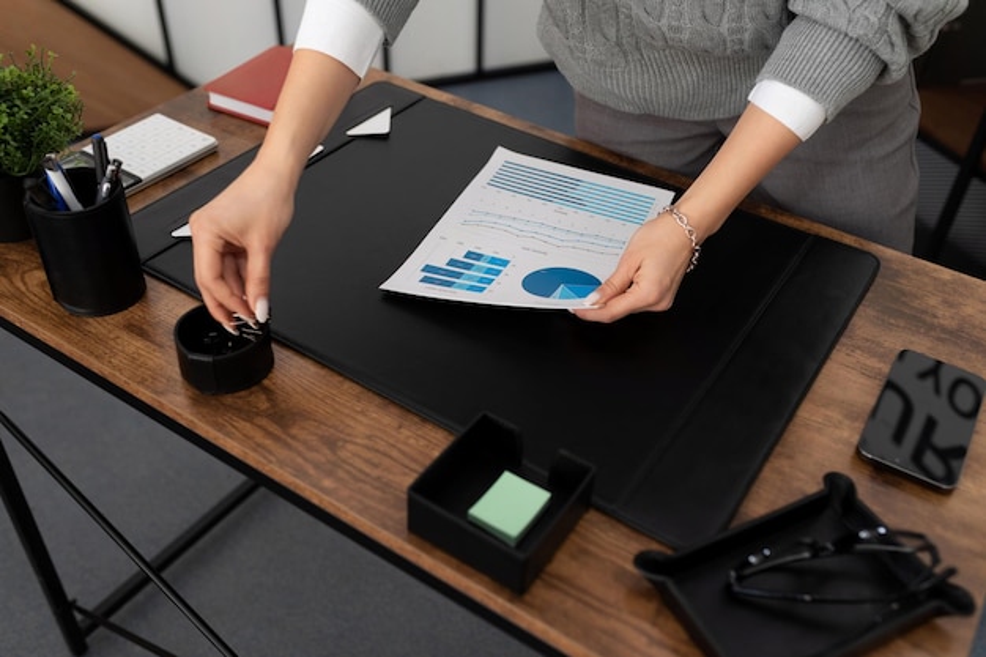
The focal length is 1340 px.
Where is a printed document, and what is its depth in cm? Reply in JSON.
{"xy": [530, 235], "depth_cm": 128.4}
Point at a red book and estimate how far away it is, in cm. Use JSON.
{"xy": [252, 85], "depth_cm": 150.8}
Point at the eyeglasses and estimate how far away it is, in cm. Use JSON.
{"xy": [856, 545], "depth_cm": 100.3}
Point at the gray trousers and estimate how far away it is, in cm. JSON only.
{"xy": [811, 174], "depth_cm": 146.0}
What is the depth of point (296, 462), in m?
1.079
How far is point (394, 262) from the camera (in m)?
1.259
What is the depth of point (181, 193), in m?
1.350
